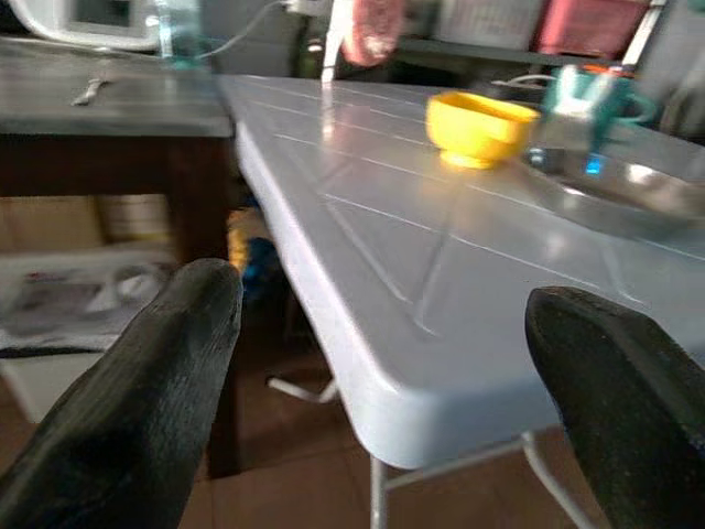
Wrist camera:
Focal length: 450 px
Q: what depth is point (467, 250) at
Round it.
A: 29 cm
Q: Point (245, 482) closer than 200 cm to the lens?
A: Yes
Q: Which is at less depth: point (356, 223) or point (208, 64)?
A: Point (356, 223)
